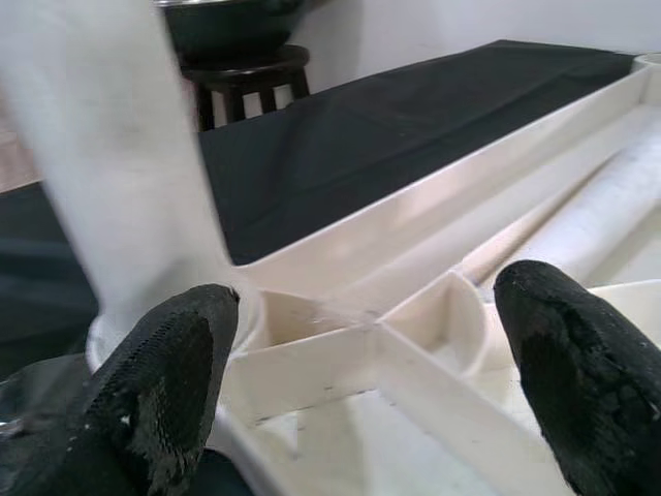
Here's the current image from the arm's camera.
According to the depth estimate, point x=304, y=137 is thirteen inches from the camera.
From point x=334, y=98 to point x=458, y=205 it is nine inches.
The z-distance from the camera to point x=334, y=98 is seventeen inches.
